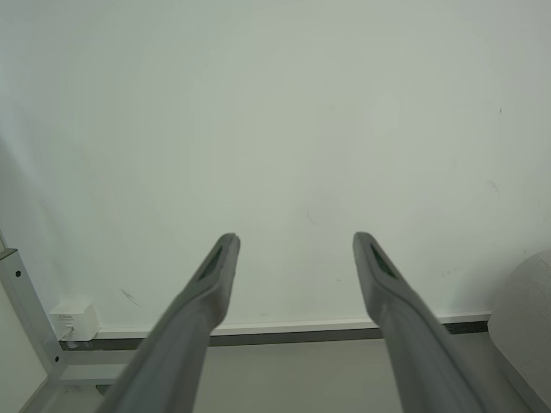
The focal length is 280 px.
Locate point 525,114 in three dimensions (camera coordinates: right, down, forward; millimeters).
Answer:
(534, -199, 563)

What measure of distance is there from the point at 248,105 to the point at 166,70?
0.168 metres

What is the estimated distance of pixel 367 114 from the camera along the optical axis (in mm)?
573

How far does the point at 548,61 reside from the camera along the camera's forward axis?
1.733 feet

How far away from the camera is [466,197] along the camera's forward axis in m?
0.625

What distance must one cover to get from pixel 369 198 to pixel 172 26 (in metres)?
0.522

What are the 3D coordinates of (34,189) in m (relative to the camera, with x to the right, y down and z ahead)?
(-0.536, -0.039, 0.630)

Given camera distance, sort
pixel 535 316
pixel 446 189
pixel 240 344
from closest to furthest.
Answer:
pixel 535 316
pixel 446 189
pixel 240 344

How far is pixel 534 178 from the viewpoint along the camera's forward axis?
0.608 meters

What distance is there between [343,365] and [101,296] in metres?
0.646

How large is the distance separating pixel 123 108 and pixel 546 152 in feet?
3.015

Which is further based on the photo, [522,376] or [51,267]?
[51,267]

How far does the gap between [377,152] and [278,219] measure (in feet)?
0.864

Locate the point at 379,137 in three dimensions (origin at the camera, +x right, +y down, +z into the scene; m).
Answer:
(0.219, -0.145, 0.587)

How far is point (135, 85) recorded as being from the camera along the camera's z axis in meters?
0.563

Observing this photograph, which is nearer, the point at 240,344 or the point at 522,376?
the point at 522,376

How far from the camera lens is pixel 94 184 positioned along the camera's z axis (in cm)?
62.6

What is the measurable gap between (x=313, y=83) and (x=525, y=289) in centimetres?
59.1

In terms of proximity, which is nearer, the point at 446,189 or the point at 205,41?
the point at 205,41

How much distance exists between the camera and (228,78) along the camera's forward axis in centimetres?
55.7

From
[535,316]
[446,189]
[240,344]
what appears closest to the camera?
[535,316]

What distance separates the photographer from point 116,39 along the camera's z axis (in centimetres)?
53.8

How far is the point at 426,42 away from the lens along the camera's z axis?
528 mm
